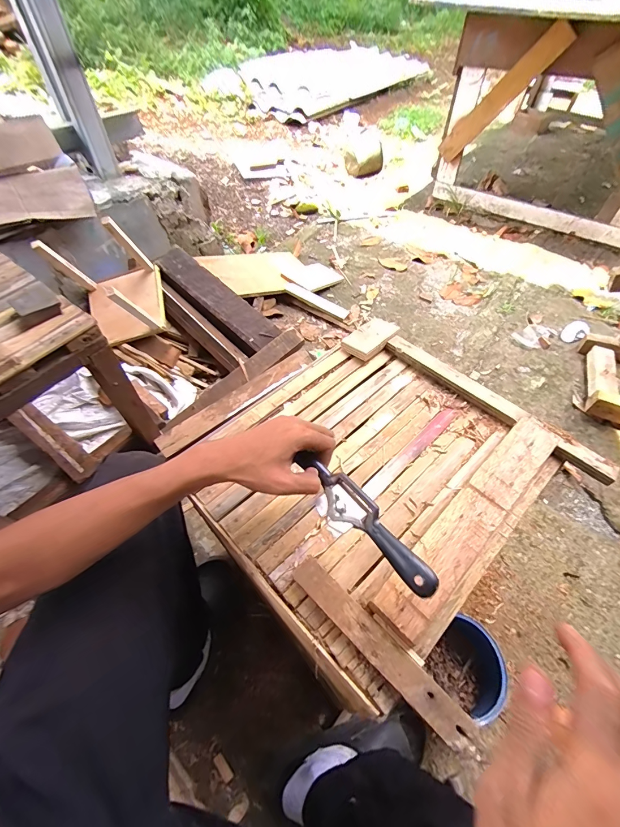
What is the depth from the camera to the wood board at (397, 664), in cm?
35.5
